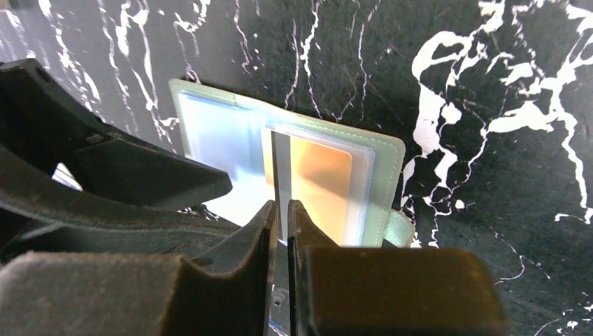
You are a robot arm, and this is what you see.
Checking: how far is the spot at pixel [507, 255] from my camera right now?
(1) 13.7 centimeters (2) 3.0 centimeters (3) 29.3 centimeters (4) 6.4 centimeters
(1)

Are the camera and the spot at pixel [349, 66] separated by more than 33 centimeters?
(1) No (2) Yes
(1)

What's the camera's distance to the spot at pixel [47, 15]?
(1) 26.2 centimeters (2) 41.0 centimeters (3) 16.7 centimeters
(1)

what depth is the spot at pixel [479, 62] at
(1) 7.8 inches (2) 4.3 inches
(2)

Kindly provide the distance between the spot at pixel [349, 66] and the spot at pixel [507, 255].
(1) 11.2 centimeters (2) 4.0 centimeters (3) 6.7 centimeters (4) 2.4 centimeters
(1)

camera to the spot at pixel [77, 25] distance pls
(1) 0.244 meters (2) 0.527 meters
(1)

